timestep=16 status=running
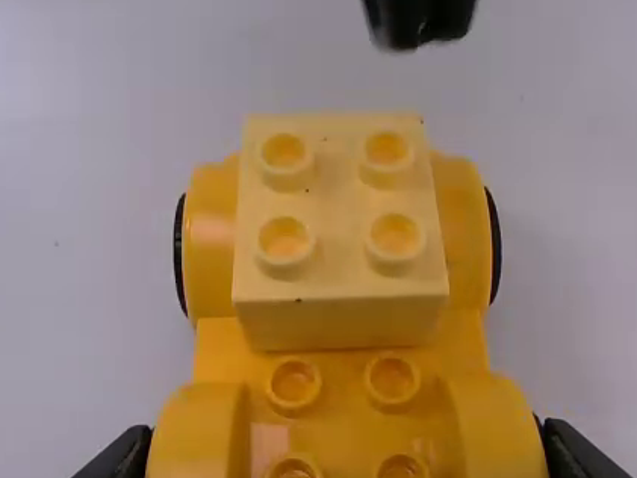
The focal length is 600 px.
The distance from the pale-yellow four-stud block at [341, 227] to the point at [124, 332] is 6.4 cm.
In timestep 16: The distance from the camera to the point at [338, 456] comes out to 8.5 cm.
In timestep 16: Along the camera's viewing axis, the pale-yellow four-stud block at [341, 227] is 8.7 cm out.
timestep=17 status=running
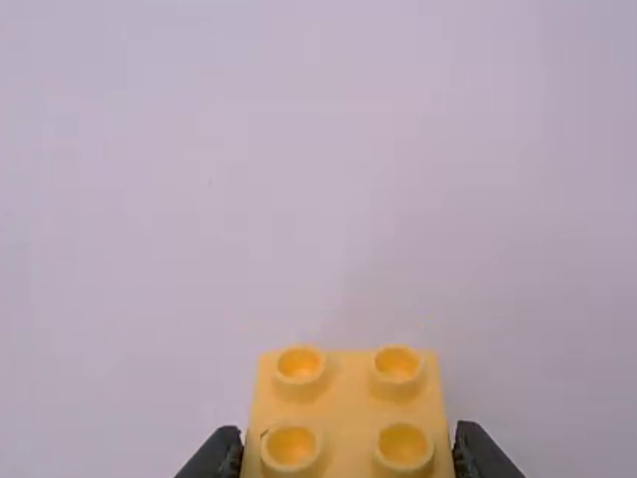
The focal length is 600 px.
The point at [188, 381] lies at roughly 14.3 cm from the camera.
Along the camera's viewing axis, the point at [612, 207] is 14.2 cm out.
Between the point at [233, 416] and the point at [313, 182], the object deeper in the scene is the point at [313, 182].
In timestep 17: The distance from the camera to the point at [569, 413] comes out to 12.4 cm.
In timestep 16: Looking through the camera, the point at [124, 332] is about 12.7 cm away.
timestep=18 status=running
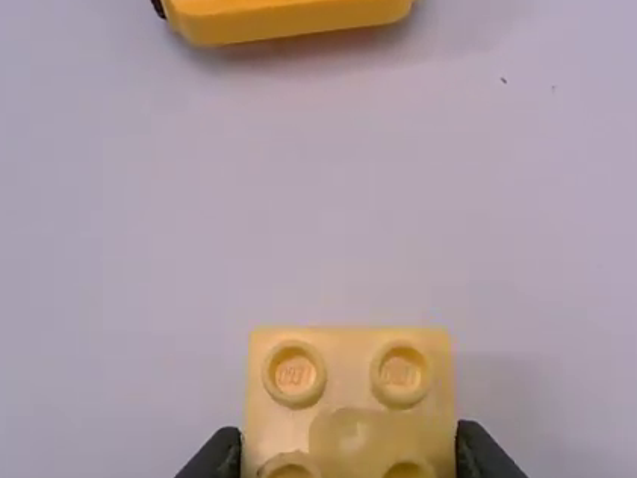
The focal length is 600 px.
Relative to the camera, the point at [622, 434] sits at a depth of 10.4 cm.
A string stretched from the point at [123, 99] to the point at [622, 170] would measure 11.1 cm.
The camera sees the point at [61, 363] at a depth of 11.3 cm.
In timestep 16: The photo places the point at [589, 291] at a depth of 12.8 cm.
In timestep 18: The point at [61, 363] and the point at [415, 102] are 9.1 cm apart.
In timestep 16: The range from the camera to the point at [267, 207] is 8.9 cm.
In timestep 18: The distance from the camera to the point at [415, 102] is 13.3 cm.
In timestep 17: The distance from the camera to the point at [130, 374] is 14.7 cm.
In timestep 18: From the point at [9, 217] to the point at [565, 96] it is 12.3 cm.
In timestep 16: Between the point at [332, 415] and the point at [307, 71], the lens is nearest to the point at [332, 415].
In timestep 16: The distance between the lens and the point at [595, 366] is 11.7 cm.
